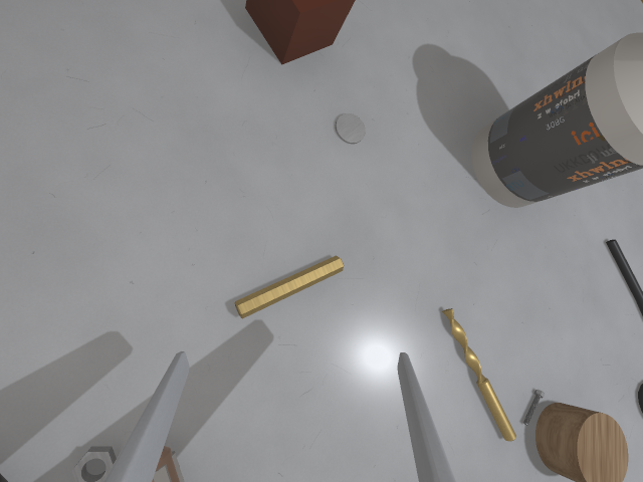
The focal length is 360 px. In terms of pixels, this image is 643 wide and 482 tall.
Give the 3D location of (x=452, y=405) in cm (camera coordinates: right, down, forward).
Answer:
(7.5, 9.4, 20.3)

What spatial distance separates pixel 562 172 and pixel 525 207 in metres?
0.058

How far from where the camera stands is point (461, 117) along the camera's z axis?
9.75 inches

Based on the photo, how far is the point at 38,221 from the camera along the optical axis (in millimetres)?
153

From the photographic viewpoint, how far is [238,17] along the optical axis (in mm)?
204

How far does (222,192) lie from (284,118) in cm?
5.7

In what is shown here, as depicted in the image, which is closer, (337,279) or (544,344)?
(337,279)

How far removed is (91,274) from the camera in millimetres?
156

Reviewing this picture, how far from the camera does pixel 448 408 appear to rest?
202mm

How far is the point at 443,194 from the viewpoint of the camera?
230 mm

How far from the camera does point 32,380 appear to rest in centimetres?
14.2

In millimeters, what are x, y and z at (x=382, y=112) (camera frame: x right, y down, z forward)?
(39, -81, 226)

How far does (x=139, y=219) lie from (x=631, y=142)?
232mm

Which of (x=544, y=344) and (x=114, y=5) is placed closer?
(x=114, y=5)

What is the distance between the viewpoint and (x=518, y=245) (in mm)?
243

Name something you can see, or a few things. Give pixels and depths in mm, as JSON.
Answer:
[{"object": "coin", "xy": [350, 129], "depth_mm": 213}, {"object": "bolt", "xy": [533, 406], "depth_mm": 218}, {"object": "block", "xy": [298, 24], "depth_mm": 180}, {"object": "cylinder", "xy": [582, 444], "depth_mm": 197}, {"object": "bottle", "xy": [568, 131], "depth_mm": 182}, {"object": "nut", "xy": [94, 454], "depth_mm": 139}]

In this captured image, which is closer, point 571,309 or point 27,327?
point 27,327

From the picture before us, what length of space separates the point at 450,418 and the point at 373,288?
86mm
